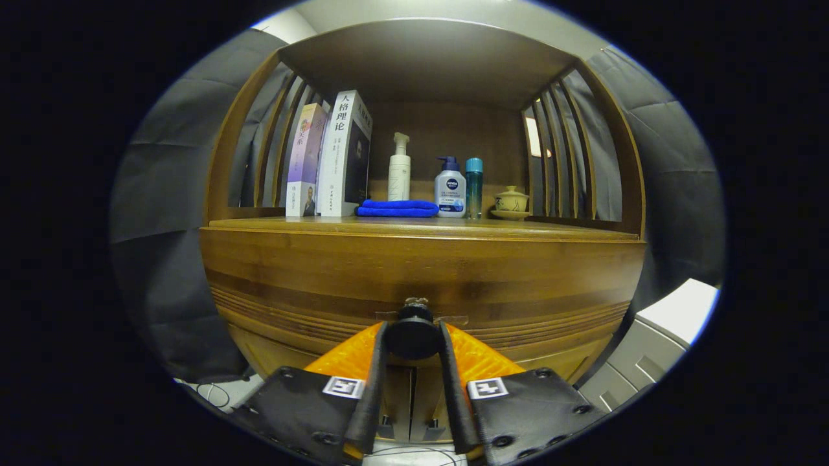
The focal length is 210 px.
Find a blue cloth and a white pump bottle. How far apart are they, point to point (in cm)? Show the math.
Blue cloth: pixel (392, 208), depth ≈ 35.0 cm
White pump bottle: pixel (401, 160), depth ≈ 39.7 cm
Offset across the image ≈ 12.2 cm
Depth offset = 39.7 - 35.0 = 4.7 cm
Straight-line distance = √(offset across the image² + depth offset²) = √(12.2² + 4.7²) = 13.1 cm
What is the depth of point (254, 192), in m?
0.26
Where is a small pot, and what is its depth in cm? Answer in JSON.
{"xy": [510, 199], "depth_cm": 41.3}
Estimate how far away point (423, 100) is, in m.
0.47
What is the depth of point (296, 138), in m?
0.28
